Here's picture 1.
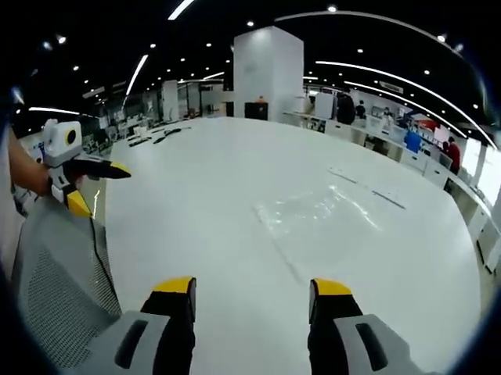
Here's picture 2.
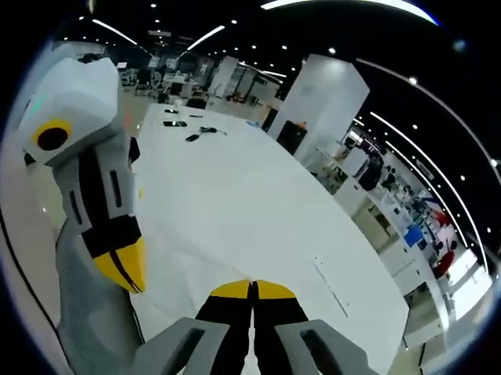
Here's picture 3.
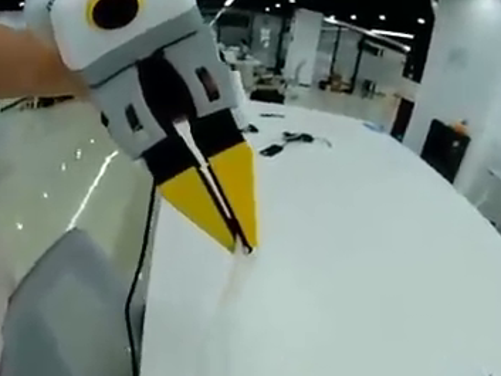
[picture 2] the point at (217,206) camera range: 56 cm
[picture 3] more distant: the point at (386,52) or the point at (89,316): the point at (386,52)
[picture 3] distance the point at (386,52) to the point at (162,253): 669 cm
